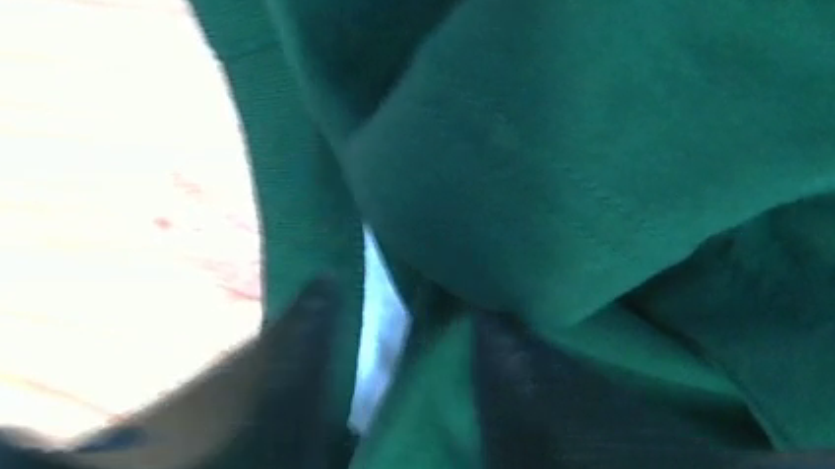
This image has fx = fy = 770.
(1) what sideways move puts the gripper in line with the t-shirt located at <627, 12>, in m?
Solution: Right: 0.032 metres.
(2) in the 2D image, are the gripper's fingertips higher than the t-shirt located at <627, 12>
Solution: No.
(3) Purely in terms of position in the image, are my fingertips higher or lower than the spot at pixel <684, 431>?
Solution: Higher.
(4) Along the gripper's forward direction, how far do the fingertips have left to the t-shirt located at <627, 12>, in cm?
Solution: 0.7 centimetres.
